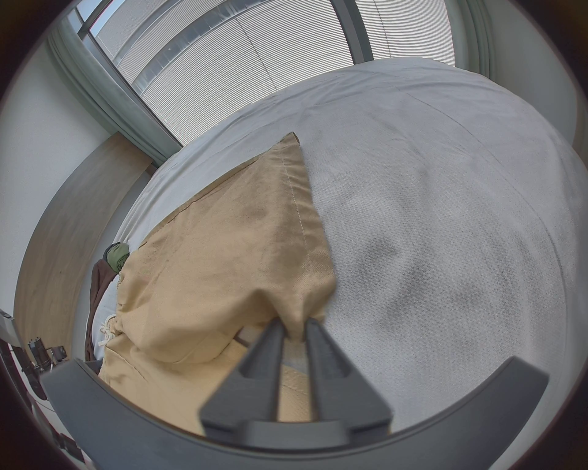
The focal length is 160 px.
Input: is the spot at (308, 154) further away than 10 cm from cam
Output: yes
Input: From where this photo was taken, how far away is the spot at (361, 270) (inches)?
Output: 3.7 in
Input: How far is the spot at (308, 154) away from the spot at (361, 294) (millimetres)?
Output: 169 mm
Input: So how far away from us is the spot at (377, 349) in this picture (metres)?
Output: 0.068 m
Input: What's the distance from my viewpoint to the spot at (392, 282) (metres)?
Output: 0.081 m
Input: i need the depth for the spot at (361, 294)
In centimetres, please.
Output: 8.6 cm
